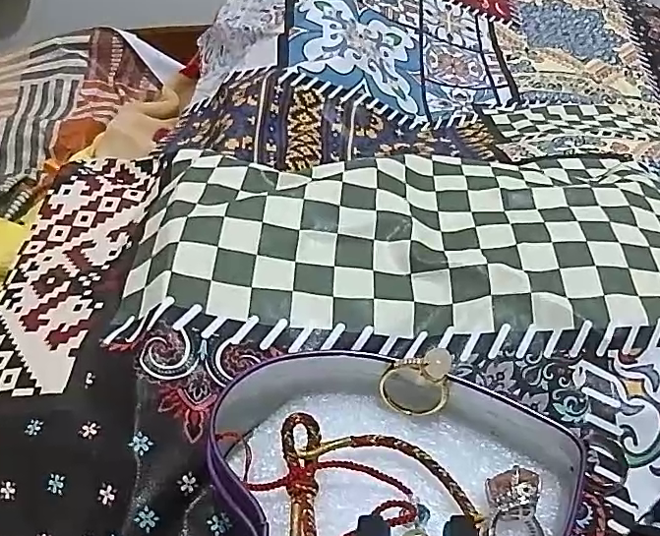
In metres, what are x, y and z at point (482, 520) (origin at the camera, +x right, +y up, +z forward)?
(0.038, -0.064, 0.140)

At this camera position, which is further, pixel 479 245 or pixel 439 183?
pixel 439 183

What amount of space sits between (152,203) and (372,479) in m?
0.168

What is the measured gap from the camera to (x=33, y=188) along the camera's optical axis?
662 mm

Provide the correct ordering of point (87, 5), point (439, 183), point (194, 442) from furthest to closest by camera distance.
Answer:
point (87, 5) → point (439, 183) → point (194, 442)

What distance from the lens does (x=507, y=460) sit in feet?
0.497

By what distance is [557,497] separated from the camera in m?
0.139

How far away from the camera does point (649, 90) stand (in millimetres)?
554

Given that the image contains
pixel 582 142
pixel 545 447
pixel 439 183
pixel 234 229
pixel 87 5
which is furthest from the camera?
pixel 87 5

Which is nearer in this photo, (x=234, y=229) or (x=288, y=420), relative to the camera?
(x=288, y=420)

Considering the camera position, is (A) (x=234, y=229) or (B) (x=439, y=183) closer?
(A) (x=234, y=229)

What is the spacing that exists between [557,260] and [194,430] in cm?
15.0

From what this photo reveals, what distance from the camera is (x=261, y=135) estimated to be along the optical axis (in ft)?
1.341

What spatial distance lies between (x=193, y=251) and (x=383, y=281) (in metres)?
0.072

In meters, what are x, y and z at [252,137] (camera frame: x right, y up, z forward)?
(-0.054, 0.089, 0.403)

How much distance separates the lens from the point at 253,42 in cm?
50.5

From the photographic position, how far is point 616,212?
0.250 metres

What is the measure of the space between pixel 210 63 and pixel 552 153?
325mm

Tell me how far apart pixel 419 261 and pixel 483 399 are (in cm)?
8.1

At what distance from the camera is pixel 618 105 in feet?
1.695

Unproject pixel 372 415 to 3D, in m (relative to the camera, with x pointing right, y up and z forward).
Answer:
(0.011, -0.041, 0.163)

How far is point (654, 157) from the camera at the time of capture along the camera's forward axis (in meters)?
0.353

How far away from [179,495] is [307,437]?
0.145 feet
